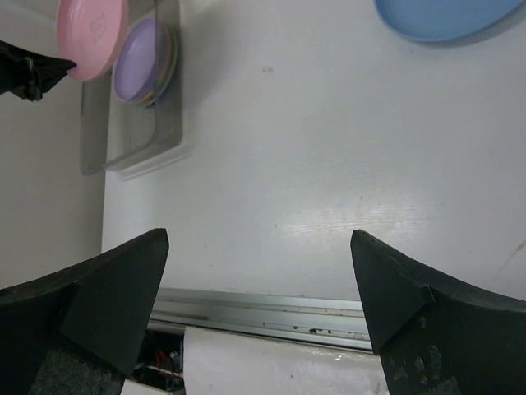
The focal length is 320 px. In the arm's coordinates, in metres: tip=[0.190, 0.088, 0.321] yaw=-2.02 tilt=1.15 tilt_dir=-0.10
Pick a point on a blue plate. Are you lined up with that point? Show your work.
Blue plate: at (448, 16)
Going straight down, the gripper lands at: (419, 244)
Error right in the picture ≈ 0.055 m
Error up in the picture ≈ 0.275 m
Picture right, in the arm's axes = (cos(yaw), sin(yaw)) = (cos(-2.02), sin(-2.02)) = (-0.434, -0.901)
Picture up, in the arm's axes = (-sin(yaw), cos(yaw)) = (0.901, -0.434)
Move = error right × picture right + error up × picture up = 0.055 × (-0.434, -0.901) + 0.275 × (0.901, -0.434) = (0.224, -0.169) m
Target = tip + move = (0.190, 0.088) + (0.224, -0.169) = (0.414, -0.081) m
Distance to move = √(0.224² + (-0.169)²) = 0.281 m
Lined up (within 0.02 m)? 0.281 ≥ 0.02, so no
